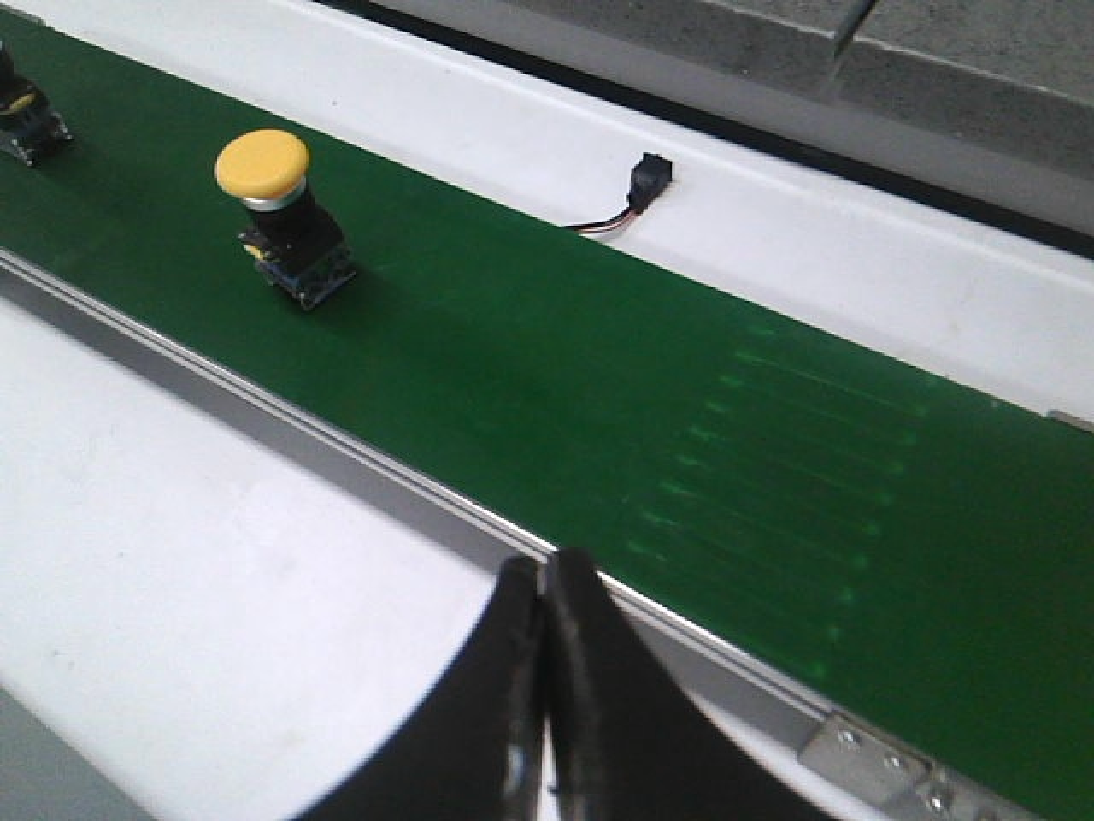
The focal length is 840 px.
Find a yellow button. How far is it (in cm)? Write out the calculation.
Pixel: (264, 163)
Edge pixels: (216, 165), (308, 165)
Size in pixels = 308 − 216 = 92 px
True size ≈ 3.6 cm
Depth = focal length × true size ÷ size in pixels = 840 × 3.6 ÷ 92 = 32.9 cm
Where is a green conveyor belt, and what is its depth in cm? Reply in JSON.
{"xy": [864, 520], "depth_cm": 31.7}
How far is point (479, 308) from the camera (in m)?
0.388
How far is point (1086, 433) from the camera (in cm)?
33.1
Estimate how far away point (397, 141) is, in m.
0.564
